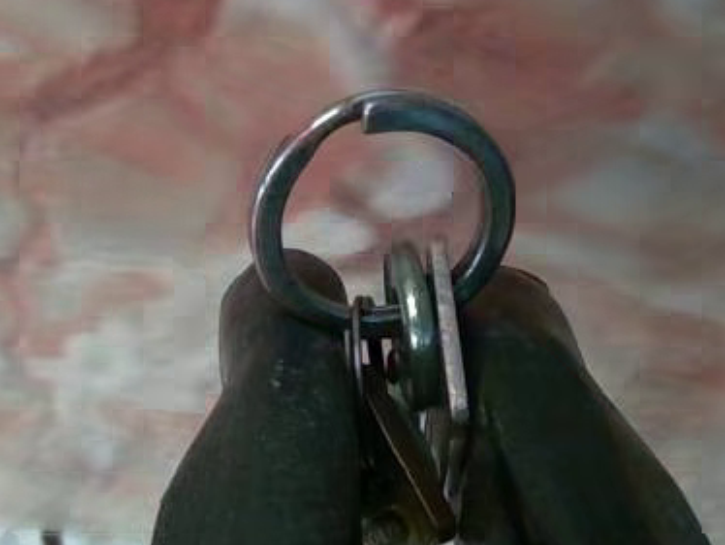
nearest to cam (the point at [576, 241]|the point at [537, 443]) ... The point at [537, 443]
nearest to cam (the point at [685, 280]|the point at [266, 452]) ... The point at [266, 452]
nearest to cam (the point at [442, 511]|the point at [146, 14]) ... The point at [442, 511]
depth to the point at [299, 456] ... 0.066 m
